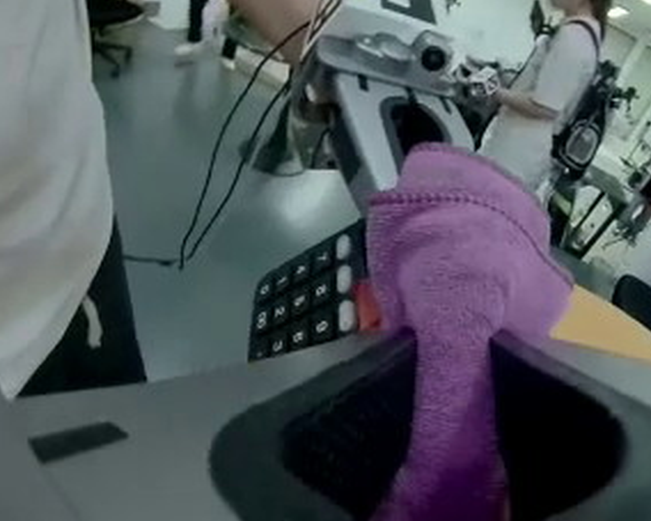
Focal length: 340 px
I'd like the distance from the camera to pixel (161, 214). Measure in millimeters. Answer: ~1662mm
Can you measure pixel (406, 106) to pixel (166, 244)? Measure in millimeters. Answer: ~1544mm
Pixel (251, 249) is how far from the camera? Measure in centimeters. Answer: ~162.3cm
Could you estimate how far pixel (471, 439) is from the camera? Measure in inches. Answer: ~4.1in
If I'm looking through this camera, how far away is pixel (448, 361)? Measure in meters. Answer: ~0.102m
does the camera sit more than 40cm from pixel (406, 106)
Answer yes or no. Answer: no
